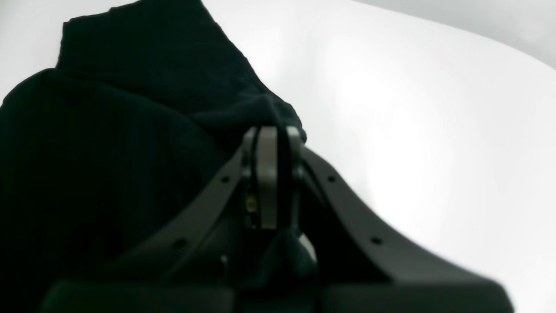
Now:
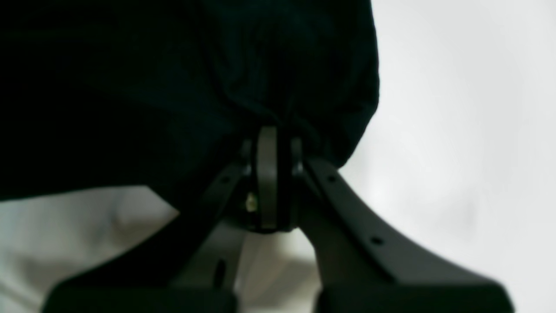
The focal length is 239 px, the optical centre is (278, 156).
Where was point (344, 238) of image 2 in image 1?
on the gripper
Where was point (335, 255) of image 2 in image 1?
on the gripper
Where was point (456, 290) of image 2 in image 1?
on the gripper
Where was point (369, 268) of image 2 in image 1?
on the gripper
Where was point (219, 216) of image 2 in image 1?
on the gripper
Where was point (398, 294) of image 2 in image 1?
on the gripper
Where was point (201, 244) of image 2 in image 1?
on the gripper
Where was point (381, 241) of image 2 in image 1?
on the gripper
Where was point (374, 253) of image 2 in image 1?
on the gripper
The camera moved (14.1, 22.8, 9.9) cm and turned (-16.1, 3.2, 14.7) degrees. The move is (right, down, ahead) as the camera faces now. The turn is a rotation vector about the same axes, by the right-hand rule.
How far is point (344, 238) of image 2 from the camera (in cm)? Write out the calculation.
Same point in image 1: it moves with the camera, so can't triangulate
Estimated depth ≈ 6.3 cm
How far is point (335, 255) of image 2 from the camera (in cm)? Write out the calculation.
Same point in image 1: it moves with the camera, so can't triangulate
Estimated depth ≈ 7.0 cm
